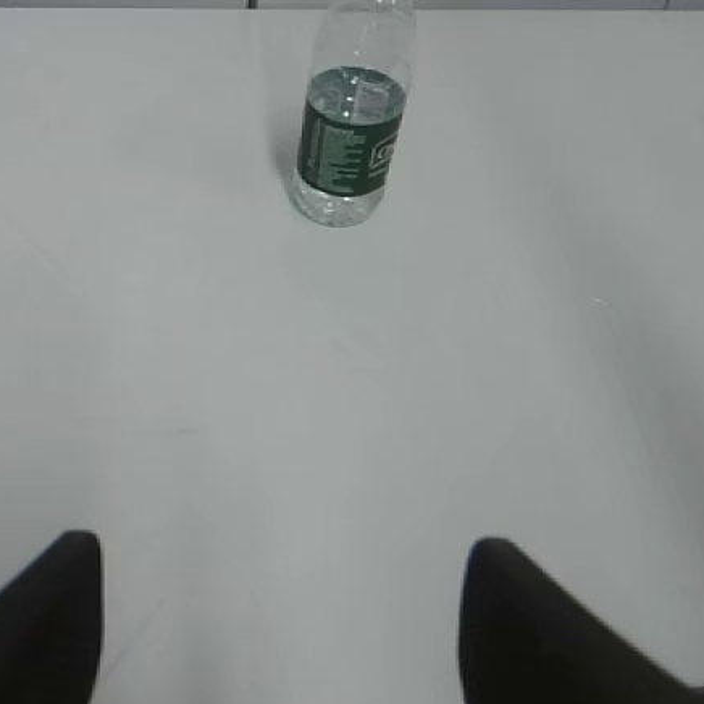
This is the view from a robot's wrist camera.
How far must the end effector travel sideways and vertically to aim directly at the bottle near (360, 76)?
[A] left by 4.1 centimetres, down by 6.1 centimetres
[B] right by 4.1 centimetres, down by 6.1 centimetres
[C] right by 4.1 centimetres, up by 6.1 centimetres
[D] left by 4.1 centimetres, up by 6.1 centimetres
C
